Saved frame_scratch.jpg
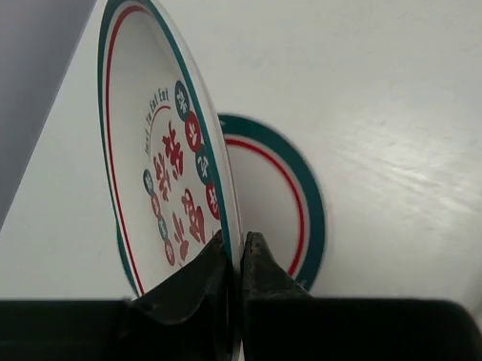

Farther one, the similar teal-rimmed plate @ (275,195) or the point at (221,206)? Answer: My answer is the similar teal-rimmed plate @ (275,195).
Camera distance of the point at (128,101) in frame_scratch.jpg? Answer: 22.8 cm, roughly.
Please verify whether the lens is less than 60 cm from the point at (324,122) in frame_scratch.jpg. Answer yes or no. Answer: Yes.
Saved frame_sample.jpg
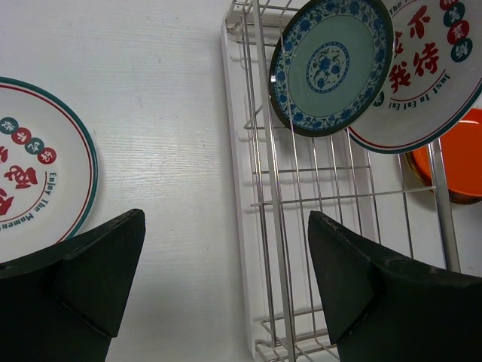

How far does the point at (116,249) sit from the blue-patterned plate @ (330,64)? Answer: Roughly 29.6 cm.
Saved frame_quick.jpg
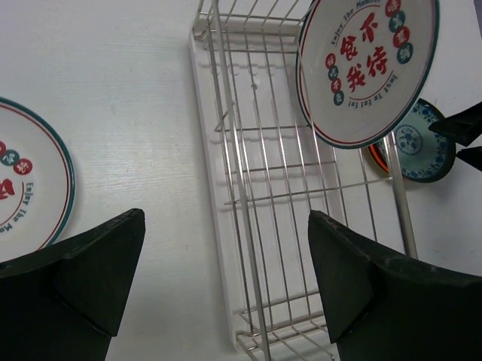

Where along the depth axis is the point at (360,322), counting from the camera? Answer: The point at (360,322) sits about 8.6 cm away.
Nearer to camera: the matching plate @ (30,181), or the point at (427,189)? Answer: The closer one is the matching plate @ (30,181).
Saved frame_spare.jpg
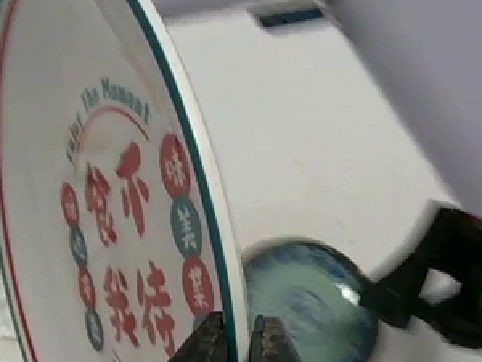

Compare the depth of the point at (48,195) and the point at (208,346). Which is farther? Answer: That's the point at (48,195).
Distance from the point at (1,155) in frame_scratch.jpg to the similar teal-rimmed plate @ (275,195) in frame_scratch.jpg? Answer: Estimated: 33.4 cm.
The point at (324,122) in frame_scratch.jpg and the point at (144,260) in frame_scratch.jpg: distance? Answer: 18.4 cm
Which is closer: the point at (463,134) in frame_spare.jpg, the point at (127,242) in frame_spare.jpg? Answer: Going with the point at (127,242) in frame_spare.jpg.
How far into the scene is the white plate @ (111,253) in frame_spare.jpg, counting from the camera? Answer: Roughly 20.6 cm from the viewpoint.
